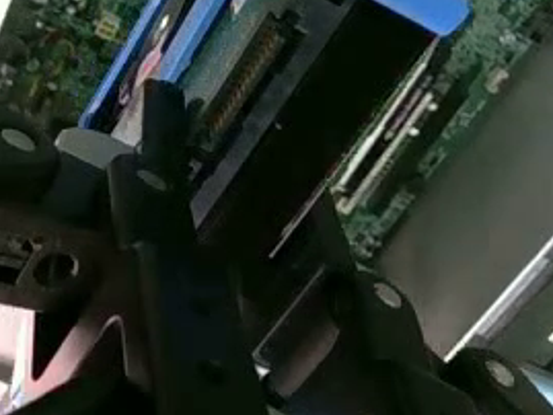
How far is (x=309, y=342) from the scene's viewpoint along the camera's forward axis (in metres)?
0.129

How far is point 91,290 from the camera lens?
110 mm

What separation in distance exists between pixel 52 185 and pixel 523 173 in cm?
34.4

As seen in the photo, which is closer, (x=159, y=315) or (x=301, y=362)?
(x=159, y=315)

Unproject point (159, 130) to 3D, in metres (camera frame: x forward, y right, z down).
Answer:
(0.130, -0.019, -0.012)

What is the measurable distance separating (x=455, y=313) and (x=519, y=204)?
6.0cm

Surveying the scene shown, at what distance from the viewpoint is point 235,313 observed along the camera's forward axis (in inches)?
3.71

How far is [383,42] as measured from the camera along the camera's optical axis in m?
0.132

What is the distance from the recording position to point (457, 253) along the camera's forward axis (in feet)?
1.442

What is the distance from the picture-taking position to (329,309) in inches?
5.07

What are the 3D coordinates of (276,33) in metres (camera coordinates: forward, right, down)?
(0.134, 0.000, -0.028)

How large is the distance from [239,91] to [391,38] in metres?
0.026

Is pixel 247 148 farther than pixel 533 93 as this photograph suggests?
No

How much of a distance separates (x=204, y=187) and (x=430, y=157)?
367mm

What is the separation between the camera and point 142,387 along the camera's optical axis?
8.1cm

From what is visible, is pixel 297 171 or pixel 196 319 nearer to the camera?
pixel 196 319

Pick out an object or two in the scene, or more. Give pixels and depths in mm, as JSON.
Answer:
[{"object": "disk", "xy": [295, 21], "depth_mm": 132}]

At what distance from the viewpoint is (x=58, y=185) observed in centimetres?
11.1
